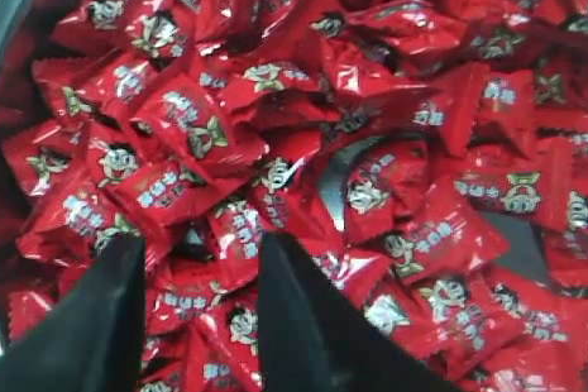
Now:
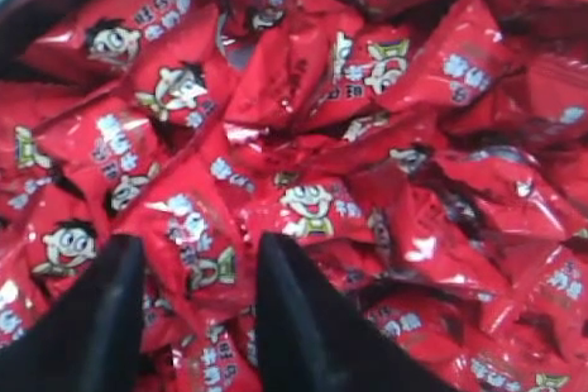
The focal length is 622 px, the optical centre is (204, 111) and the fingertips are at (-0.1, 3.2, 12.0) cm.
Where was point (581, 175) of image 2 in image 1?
[468, 2]
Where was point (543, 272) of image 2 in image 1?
[476, 90]
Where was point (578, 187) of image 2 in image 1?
[468, 11]
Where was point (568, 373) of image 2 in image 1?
[537, 169]
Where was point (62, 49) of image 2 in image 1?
[76, 25]
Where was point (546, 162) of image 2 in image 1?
[436, 1]
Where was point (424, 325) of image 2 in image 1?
[397, 157]
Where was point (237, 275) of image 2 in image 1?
[228, 140]
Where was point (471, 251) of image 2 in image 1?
[393, 76]
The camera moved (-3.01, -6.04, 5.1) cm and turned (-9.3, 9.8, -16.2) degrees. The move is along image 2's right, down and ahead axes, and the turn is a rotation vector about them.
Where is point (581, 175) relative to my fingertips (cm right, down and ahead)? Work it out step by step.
Same point in image 1: (468, 2)
Lens distortion: small
With the camera's turn undone = (468, 2) rotated by (9.3, -9.8, 16.2) degrees = (390, -32)
Parallax in y = -32 - 175 = -207 px
Pixels from centre = -32 - 111 = -143 px
Depth = (focal length * move down - pixels from centre * move ahead) / parallax = (622 * (-6.04) - (-143) * 5.1) / (-207) = (-3756.88 - (-729.3)) / (-207) = -3027.58 / (-207) = 14.6 cm
Right of the camera = (x - centre x) * depth / focal length = (581 - 204) * 14.6 / 622 = 8.8 cm
Down from the camera = (y - centre y) * depth / focal length = (175 - 111) * 14.6 / 622 = 1.5 cm
From the fingertips = (right, down, depth) - fingertips = (8.8, 1.5, 14.6) - (-0.1, 3.2, 12.0) = (8.9, -1.7, 2.6) cm
Between the fingers? no
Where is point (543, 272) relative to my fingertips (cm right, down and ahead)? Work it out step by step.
Same point in image 1: (476, 90)
Lens distortion: small
With the camera's turn undone = (476, 90) rotated by (9.3, -9.8, 16.2) degrees = (369, 52)
Parallax in y = 52 - 272 = -220 px
Pixels from centre = 52 - 111 = -59 px
Depth = (focal length * move down - pixels from centre * move ahead) / parallax = (622 * (-6.04) - (-59) * 5.1) / (-220) = (-3756.88 - (-300.9)) / (-220) = -3455.98 / (-220) = 15.7 cm
Right of the camera ≈ 8.4 cm
Down from the camera ≈ 4.0 cm
From the fingertips = (right, down, depth) - fingertips = (8.4, 4.0, 15.7) - (-0.1, 3.2, 12.0) = (8.5, 0.8, 3.7) cm
Between the fingers? no
